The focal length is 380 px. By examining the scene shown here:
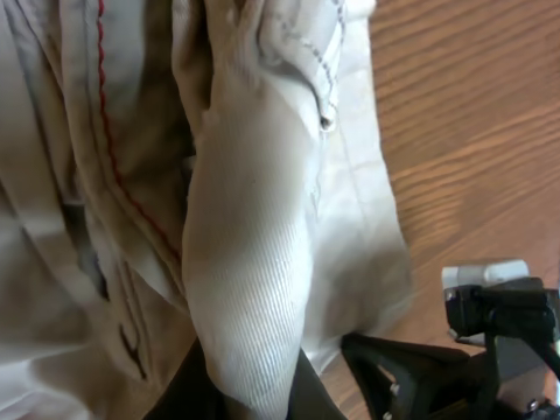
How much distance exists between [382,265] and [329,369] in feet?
0.299

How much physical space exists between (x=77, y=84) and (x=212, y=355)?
0.472 feet

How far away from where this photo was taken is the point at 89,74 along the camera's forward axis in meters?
0.159

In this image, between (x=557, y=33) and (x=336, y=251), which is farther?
(x=557, y=33)

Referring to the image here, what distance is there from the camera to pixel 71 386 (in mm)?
192

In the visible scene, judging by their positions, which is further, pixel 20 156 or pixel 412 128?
pixel 412 128

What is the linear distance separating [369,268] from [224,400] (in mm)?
214

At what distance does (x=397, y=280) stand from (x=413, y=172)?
80 mm

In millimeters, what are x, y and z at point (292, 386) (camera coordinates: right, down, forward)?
(2, 30, 64)

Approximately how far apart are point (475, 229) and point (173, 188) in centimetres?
26.2

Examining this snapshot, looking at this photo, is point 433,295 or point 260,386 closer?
point 260,386

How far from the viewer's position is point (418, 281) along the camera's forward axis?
31.3 cm

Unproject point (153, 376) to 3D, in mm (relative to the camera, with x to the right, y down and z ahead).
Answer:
(-72, 94, 208)

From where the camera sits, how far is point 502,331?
0.577 feet

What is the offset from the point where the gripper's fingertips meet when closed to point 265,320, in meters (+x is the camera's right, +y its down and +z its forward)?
(0.006, -0.015, -0.028)

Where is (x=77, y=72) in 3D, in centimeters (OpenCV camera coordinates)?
(-8.7, -5.9, 15.6)

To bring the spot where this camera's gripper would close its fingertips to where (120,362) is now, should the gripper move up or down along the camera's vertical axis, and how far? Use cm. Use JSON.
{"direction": "down", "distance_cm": 5.0}

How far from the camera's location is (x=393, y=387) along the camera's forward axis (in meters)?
0.257

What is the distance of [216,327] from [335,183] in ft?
0.600

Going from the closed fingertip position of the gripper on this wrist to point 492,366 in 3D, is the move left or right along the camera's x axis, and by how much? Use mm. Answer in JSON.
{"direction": "right", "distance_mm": 107}

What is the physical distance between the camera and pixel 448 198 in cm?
30.5

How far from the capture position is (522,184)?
1.139 ft

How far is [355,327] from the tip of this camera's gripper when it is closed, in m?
0.201

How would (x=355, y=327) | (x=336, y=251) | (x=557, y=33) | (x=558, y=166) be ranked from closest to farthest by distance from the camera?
(x=336, y=251), (x=355, y=327), (x=557, y=33), (x=558, y=166)

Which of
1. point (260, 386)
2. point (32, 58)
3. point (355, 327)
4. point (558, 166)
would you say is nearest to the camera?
point (260, 386)

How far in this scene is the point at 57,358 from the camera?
7.25 inches

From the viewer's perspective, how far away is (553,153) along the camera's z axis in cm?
35.7
